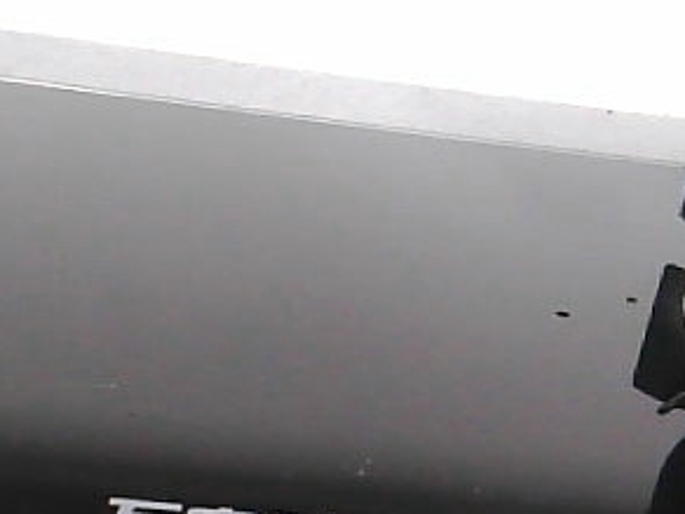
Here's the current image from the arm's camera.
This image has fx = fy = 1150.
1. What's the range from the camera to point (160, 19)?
~552 millimeters
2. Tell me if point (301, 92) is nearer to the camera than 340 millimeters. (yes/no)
no
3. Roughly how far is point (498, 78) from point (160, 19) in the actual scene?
~164 millimeters
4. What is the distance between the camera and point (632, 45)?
~563 millimeters
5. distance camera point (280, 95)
~520 millimeters
